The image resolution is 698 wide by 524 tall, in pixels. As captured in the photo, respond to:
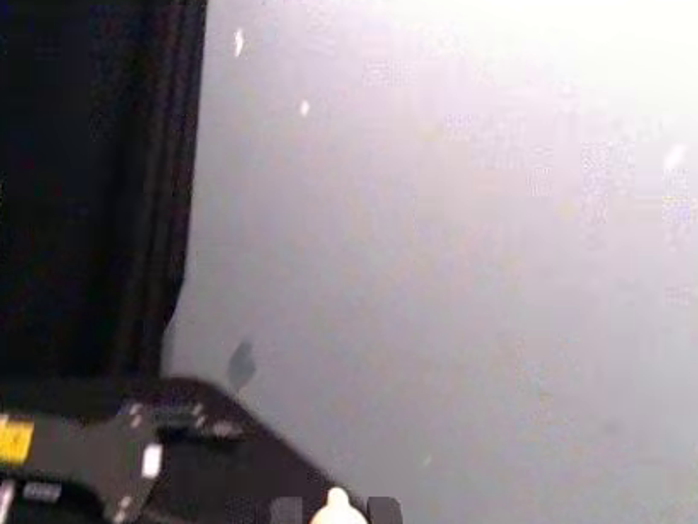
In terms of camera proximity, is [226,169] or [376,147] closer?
[376,147]

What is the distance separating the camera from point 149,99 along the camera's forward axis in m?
0.955

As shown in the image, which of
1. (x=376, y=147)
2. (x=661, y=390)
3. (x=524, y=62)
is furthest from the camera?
(x=376, y=147)

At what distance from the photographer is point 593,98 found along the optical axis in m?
0.489

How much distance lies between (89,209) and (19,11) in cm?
27.1

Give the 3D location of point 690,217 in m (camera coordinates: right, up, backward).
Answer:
(0.210, 0.027, -0.431)

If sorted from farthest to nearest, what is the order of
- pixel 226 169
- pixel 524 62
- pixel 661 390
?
pixel 226 169
pixel 524 62
pixel 661 390

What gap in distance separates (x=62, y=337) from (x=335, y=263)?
49.8cm

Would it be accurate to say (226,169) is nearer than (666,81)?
No

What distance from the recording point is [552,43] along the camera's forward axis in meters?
0.517

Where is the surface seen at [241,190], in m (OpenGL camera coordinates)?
(-0.140, 0.092, -0.870)

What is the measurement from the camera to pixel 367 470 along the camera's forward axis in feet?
2.128

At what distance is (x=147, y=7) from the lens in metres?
0.954

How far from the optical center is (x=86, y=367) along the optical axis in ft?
3.277

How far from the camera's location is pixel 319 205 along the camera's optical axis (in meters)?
0.733

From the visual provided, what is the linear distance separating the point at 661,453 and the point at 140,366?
77.2cm

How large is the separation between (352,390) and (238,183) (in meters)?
0.343

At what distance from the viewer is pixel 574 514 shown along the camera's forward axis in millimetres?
476

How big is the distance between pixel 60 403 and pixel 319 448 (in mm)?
315

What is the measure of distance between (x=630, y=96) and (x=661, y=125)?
1.22 inches

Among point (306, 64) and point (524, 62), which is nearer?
point (524, 62)

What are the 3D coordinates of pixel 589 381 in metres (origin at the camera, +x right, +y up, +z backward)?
(0.167, -0.084, -0.476)

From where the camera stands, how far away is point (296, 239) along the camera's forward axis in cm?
76.6
